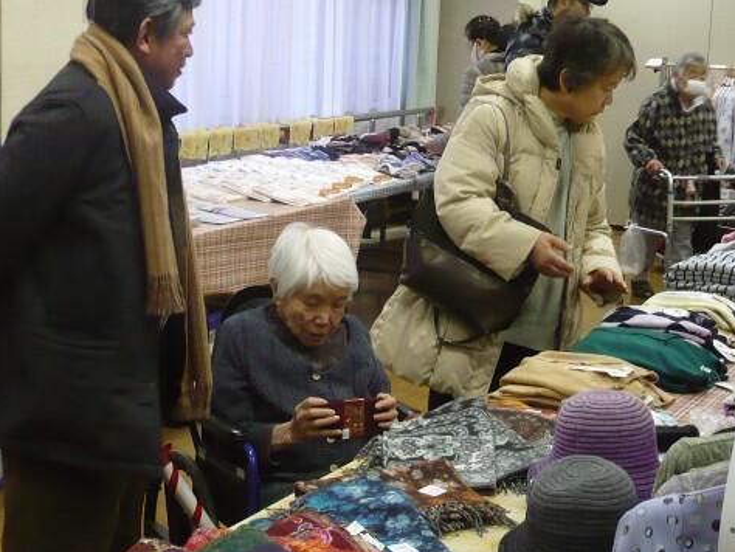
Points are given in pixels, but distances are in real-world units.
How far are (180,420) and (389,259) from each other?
20.1 feet

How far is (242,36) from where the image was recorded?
7.82 m

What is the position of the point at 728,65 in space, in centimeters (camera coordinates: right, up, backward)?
(276, 161, -1043)

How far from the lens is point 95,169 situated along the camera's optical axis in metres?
2.25

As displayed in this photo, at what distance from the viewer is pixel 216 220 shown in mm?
5410

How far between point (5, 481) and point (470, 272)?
1.37 meters

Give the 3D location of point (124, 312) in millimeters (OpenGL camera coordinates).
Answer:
(-413, -62, -2289)

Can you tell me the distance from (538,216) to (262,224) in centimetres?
227

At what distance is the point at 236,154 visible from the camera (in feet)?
25.1

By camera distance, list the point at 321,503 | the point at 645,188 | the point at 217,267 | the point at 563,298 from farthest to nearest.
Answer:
the point at 645,188 → the point at 217,267 → the point at 563,298 → the point at 321,503

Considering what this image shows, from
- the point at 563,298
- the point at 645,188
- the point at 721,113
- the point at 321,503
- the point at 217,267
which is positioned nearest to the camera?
the point at 321,503

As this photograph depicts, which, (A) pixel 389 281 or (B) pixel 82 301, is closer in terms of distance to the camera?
(B) pixel 82 301

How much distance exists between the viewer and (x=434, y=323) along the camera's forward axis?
136 inches

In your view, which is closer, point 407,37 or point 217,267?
point 217,267

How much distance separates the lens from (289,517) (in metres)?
2.07

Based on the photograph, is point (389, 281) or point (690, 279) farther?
point (389, 281)

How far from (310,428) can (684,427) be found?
76 centimetres

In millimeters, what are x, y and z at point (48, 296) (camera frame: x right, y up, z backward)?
(-531, -35, -2242)

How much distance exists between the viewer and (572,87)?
331cm

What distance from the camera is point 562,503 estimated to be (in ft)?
6.12

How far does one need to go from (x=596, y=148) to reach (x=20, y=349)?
1789 mm

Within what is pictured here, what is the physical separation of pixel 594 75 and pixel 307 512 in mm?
1587

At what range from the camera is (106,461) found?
7.57 ft
